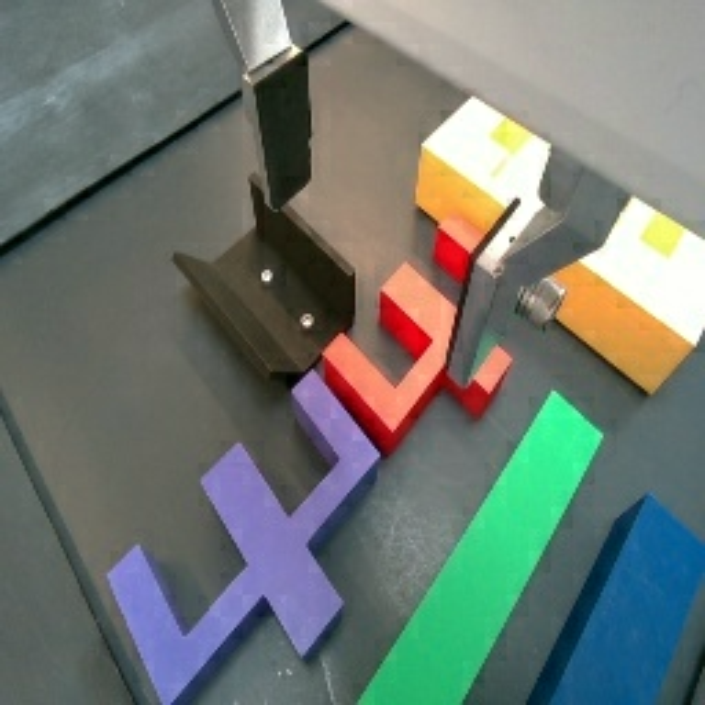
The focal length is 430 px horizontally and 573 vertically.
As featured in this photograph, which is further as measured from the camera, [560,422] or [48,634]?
[560,422]

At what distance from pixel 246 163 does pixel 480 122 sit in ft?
0.760

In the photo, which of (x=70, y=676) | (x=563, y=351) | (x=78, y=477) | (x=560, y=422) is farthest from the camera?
(x=563, y=351)

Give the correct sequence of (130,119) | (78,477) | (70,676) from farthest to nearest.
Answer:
1. (130,119)
2. (78,477)
3. (70,676)

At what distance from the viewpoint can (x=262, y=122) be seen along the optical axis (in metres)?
0.146

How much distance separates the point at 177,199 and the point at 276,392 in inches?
7.82

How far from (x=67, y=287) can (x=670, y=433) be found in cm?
49.3

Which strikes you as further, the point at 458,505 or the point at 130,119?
the point at 130,119

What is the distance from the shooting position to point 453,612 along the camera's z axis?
228mm

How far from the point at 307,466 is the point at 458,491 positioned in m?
0.106

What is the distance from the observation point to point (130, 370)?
1.106 feet

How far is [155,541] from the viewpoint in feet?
0.921

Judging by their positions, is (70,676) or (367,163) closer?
(70,676)

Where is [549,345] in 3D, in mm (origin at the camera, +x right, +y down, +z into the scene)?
(165, -4, 345)

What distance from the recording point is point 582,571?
271mm

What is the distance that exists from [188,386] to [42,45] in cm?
28.5

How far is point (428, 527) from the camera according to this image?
28.4cm

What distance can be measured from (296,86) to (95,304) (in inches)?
11.59

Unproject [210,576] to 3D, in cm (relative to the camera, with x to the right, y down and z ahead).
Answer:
(-8.5, 10.7, 27.1)

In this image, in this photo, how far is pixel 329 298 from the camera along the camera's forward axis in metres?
0.350

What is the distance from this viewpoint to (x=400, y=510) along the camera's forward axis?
289 mm

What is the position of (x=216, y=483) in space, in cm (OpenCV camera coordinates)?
(-8.0, 6.1, 26.6)

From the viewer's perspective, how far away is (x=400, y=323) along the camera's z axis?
334mm
